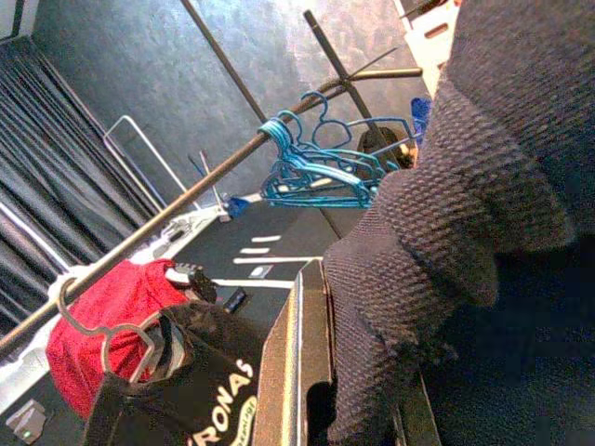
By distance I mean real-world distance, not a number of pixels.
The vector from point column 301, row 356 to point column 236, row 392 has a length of 57 centimeters.
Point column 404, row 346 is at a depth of 6 centimeters.
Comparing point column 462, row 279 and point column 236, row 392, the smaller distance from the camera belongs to point column 462, row 279.
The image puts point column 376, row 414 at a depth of 6 centimeters.
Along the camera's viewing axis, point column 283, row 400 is 6 centimeters out.
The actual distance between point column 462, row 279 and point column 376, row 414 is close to 3 centimeters.
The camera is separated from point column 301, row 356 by 7 centimeters.
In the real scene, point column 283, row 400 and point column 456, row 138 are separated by 5 centimeters, point to point.
